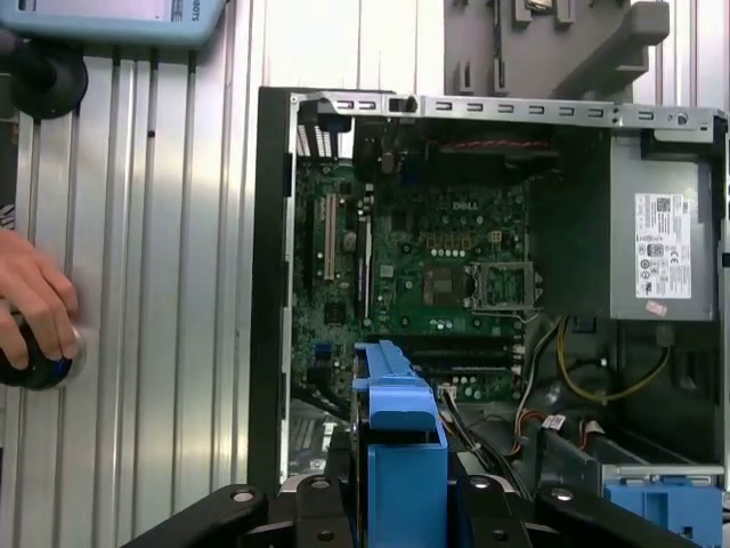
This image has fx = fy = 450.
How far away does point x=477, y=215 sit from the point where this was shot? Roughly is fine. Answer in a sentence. Point x=477, y=215 sits about 19 inches away.
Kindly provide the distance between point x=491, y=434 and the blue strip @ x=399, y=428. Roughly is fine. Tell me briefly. Just about 15 inches.
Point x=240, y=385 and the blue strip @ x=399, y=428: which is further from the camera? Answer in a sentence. That would be point x=240, y=385.
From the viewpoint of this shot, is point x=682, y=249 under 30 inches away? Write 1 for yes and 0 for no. 1
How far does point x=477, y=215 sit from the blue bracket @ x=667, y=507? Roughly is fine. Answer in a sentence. My estimate is 11 inches.
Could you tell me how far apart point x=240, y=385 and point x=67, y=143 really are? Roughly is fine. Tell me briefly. Roughly 12 inches.
